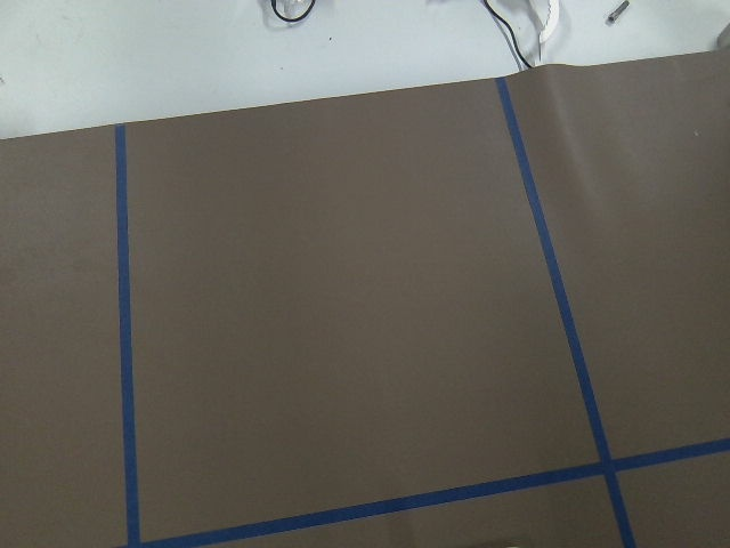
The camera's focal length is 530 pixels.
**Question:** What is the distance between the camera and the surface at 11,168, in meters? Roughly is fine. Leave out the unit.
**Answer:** 0.53

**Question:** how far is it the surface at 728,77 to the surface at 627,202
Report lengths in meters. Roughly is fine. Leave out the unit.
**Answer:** 0.20

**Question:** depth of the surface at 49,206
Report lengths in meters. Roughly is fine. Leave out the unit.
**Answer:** 0.52

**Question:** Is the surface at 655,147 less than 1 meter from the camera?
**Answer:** yes

